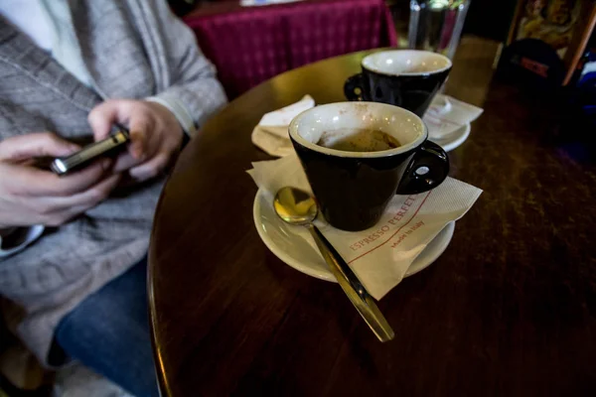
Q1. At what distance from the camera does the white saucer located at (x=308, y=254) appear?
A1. 0.254 metres

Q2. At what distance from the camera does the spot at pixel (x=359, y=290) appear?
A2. 0.226 metres

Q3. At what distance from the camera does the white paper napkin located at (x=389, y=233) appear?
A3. 0.260 metres

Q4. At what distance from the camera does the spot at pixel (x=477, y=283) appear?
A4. 0.245 metres

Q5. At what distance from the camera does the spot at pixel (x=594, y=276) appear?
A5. 0.246 metres

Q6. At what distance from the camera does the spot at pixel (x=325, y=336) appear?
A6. 0.225 metres

